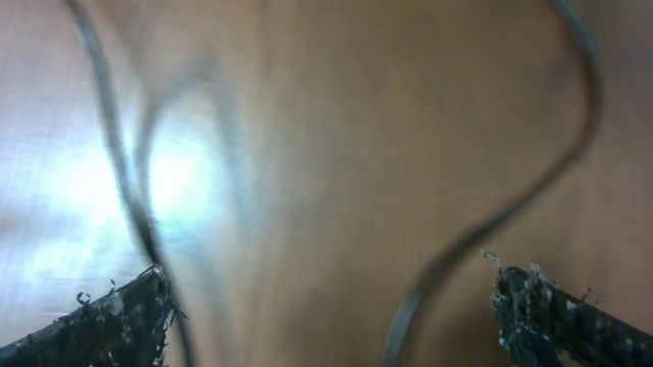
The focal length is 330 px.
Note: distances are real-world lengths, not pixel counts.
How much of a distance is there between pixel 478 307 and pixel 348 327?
0.238 feet

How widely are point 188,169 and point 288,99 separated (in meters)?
0.071

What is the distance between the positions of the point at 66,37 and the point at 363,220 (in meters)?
0.208

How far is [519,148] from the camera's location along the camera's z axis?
0.200 metres

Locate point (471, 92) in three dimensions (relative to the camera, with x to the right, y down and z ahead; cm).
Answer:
(9.3, -5.6, 20.6)

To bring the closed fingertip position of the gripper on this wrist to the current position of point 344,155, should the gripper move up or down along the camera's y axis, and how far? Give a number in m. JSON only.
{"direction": "up", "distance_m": 0.050}

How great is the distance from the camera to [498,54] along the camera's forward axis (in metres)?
0.212

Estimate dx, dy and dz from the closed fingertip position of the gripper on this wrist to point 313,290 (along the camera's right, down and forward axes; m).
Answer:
(-0.005, 0.023, 0.083)

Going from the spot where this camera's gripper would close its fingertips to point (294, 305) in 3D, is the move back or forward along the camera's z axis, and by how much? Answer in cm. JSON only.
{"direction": "forward", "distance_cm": 8.1}

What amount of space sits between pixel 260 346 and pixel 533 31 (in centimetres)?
25.6

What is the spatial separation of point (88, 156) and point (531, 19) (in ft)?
0.946

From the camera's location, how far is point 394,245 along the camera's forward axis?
0.185 meters

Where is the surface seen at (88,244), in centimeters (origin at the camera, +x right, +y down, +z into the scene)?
(-12.6, 3.3, 17.5)

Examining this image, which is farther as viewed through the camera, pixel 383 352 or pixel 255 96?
pixel 255 96

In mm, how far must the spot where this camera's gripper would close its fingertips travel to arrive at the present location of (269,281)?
89

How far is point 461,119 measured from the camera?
202 millimetres

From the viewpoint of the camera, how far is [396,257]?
0.602 feet

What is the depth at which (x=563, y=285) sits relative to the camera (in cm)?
18.6

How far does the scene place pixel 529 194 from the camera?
19.5cm

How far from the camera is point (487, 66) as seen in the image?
210 mm

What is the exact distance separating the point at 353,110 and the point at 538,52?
0.130 meters

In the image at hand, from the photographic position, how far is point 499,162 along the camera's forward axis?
19.8 cm

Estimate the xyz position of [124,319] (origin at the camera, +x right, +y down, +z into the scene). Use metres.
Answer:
(-0.047, 0.033, 0.078)

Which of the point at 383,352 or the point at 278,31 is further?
the point at 278,31

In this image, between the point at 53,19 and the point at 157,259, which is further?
the point at 53,19
